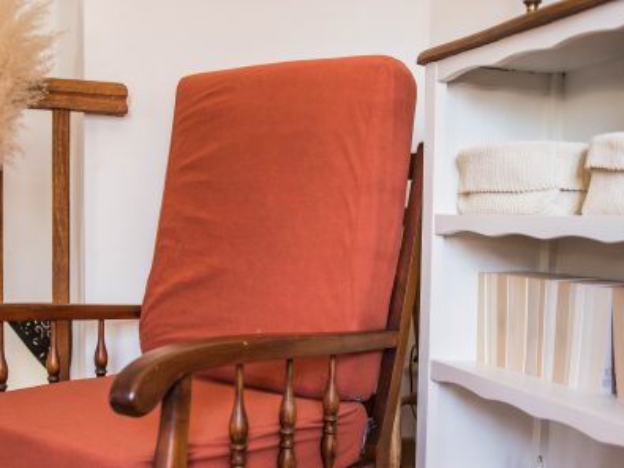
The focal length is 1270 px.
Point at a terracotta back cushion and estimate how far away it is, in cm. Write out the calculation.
Pixel: (285, 209)
Edges: (225, 377), (332, 60)
Size in the image = √((332 − 225)² + (377 − 60)²) = 335 px
Real size ≈ 59.9 cm
Distance from the camera = focal length × real size ÷ size in the image = 1270 × 59.9 ÷ 335 = 227.1 cm
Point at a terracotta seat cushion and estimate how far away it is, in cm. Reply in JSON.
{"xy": [122, 448], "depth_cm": 183.7}
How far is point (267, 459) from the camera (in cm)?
197.1
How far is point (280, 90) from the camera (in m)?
2.314
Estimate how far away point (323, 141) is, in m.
2.248
